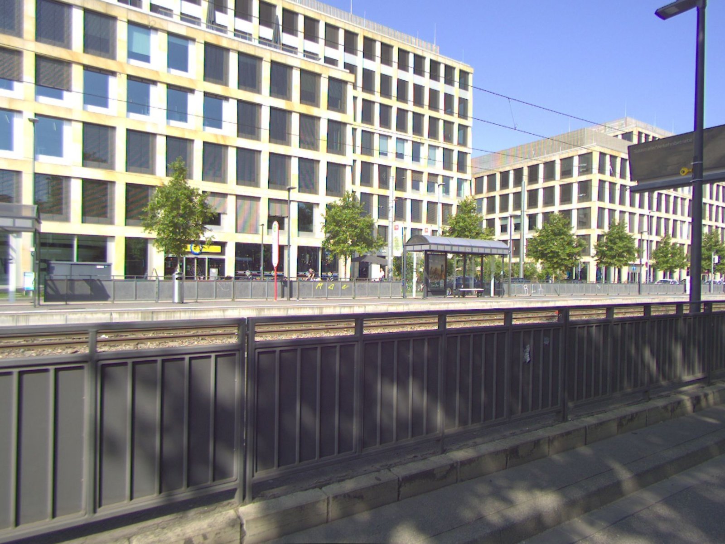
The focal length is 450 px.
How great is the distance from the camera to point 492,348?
3.52 m

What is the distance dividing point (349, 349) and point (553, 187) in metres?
70.3

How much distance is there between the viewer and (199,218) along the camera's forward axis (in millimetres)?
29532

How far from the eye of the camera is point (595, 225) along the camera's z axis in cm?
6484

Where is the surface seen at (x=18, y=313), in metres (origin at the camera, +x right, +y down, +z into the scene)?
(-8.16, 0.94, 10.12)

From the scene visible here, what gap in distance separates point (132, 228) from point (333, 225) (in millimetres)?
14487

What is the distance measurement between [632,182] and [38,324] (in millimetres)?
13050

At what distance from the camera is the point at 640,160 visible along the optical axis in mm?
8006

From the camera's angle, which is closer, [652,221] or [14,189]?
[14,189]

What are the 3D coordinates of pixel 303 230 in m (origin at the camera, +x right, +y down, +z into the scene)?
(-5.31, -3.48, 39.42)

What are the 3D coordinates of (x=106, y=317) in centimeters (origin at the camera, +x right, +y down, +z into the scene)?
(-663, 112, 1119)

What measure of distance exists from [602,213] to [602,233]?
12815 millimetres

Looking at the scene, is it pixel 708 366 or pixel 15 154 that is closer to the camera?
pixel 708 366

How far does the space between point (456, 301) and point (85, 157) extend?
1065 inches

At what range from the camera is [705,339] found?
558 cm

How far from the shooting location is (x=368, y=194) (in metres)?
56.6

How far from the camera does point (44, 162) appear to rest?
2819 centimetres

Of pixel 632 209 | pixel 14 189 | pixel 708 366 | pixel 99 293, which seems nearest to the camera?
pixel 708 366

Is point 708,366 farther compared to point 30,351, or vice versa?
point 30,351

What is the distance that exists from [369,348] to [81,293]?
12.5 m

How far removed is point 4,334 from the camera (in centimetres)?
935

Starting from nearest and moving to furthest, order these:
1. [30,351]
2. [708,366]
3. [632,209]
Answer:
1. [708,366]
2. [30,351]
3. [632,209]

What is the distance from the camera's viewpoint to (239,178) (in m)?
36.1
